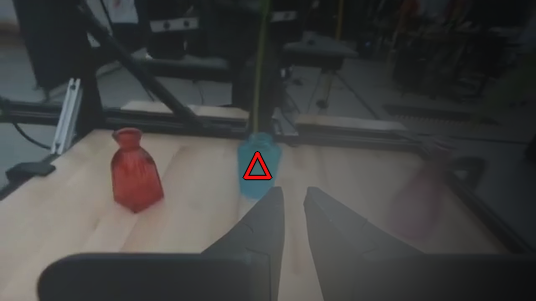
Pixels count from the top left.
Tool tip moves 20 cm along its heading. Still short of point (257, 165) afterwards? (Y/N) Y
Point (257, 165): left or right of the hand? Left
